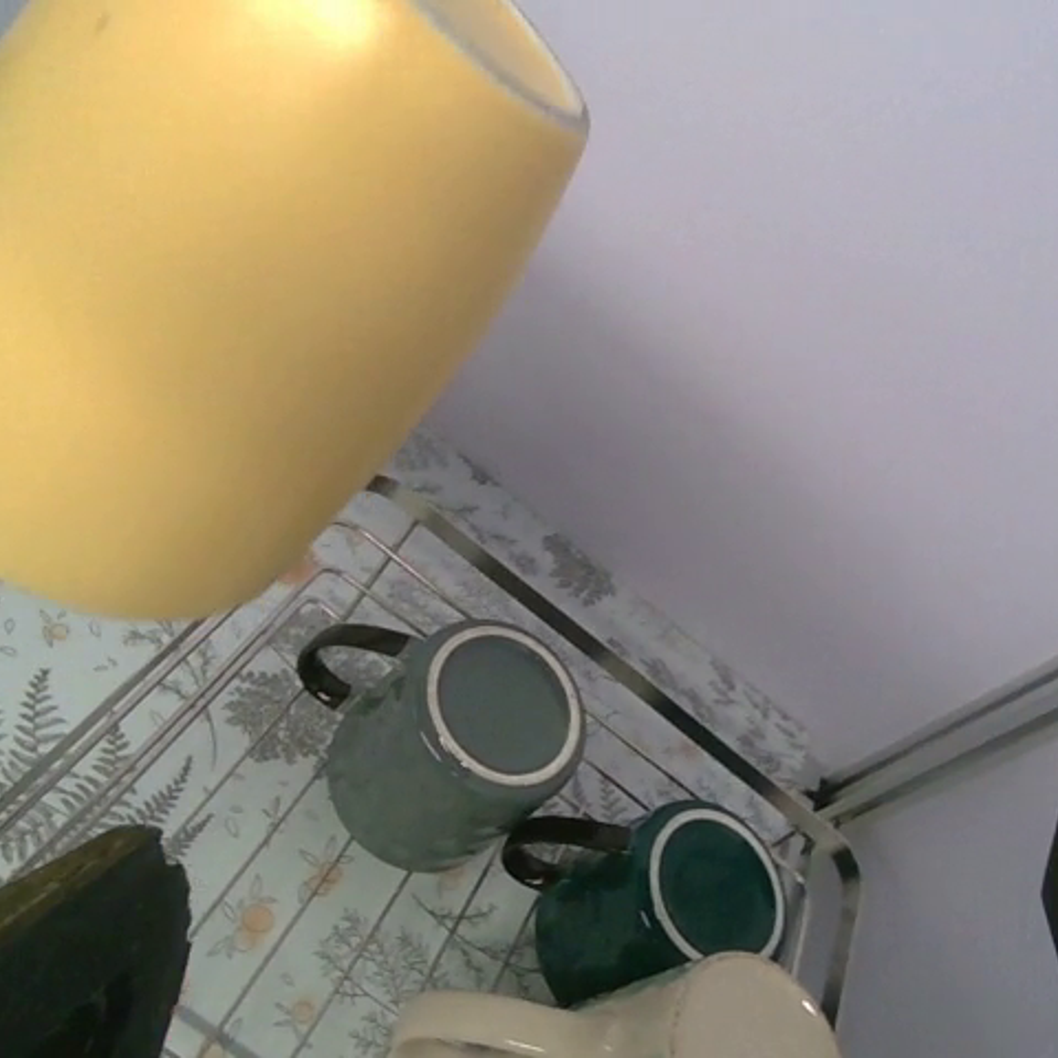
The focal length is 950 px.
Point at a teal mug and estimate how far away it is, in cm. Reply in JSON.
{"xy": [668, 898], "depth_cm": 38.6}
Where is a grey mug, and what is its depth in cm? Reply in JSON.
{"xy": [459, 737], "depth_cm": 37.1}
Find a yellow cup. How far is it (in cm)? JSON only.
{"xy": [195, 258], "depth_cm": 11.6}
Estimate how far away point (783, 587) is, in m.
0.59
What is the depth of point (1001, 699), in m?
0.56
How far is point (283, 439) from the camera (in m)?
0.14
